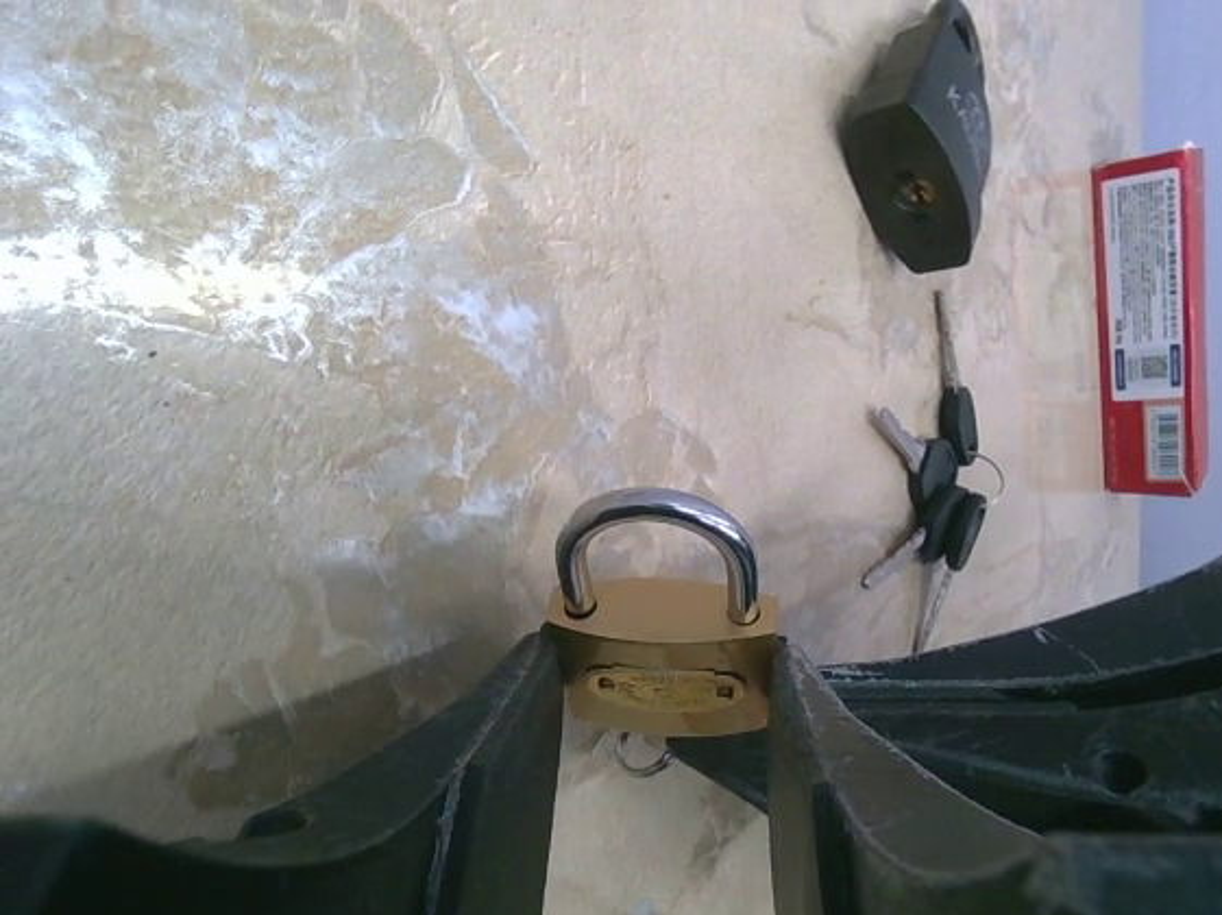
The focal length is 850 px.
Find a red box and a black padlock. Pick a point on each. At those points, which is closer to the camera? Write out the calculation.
Red box: pixel (1149, 325), depth ≈ 46.2 cm
Black padlock: pixel (922, 136), depth ≈ 22.9 cm
Comparison: 22.9 < 46.2
Closer to the camera: black padlock
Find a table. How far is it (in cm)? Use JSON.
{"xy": [262, 327], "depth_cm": 12.0}
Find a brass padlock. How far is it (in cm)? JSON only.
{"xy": [654, 628], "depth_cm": 13.6}
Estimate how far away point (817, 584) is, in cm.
24.7
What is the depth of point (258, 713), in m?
0.123
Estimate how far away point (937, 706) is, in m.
0.162
